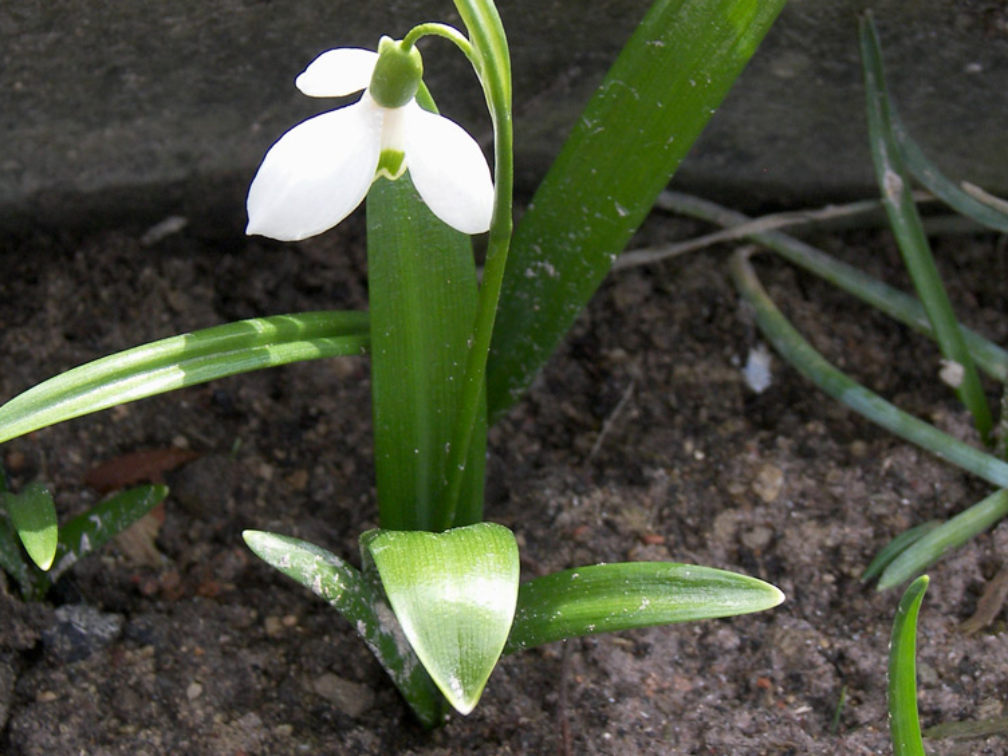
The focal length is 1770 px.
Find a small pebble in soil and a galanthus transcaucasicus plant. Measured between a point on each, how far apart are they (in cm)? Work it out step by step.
Small pebble in soil: at (79, 633), depth ~ 22.8 cm
Galanthus transcaucasicus plant: at (472, 315), depth ~ 22.1 cm
Difference across the image ~ 6.5 cm
Depth difference = 22.8 - 22.1 = 0.7 cm
Distance = sqrt(difference across the image**2 + depth difference**2) = sqrt(6.5**2 + 0.7**2) = 6.5 cm
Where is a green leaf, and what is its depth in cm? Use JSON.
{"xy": [674, 85], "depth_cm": 22.0}
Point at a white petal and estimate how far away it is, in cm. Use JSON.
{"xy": [315, 173], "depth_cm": 17.8}
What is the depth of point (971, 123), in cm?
26.7
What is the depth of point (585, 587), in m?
0.207
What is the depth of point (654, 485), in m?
0.250
